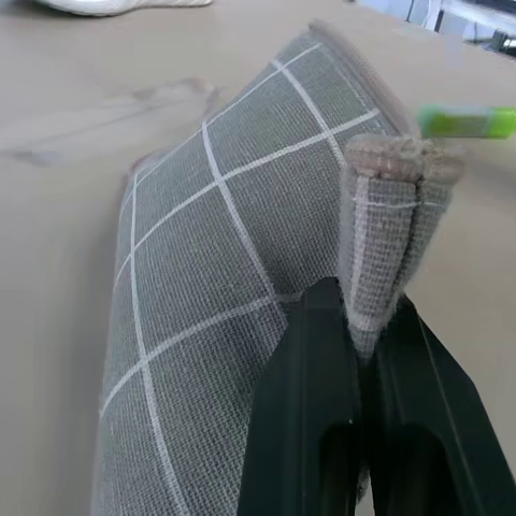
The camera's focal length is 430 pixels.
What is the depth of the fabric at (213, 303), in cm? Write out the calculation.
Physical span ≈ 12.1 cm
Edges: (97, 461), (368, 96)
Span in the image = sqrt((368 - 97)^2 + (461 - 96)^2) = 455 px
Depth = focal length * physical span / span in the image = 430 * 12.1 / 455 = 11.4 cm
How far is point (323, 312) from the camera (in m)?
0.068
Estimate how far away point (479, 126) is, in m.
0.363
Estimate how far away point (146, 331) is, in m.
0.112
